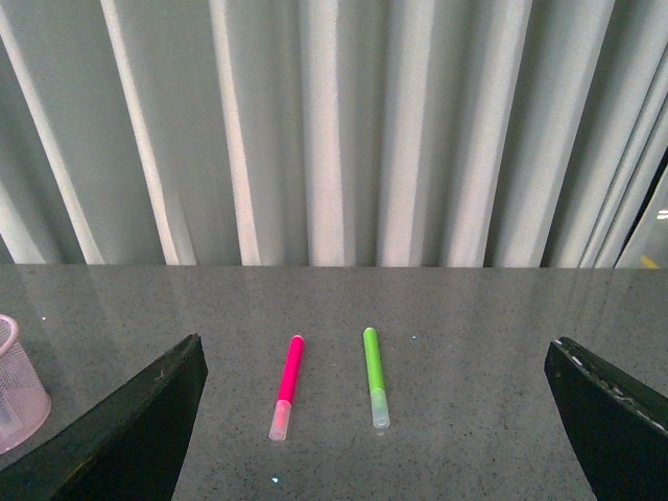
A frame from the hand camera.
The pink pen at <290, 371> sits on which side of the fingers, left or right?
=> left
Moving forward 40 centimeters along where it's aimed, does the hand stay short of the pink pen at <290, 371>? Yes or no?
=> No
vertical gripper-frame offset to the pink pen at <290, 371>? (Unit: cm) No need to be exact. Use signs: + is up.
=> -27
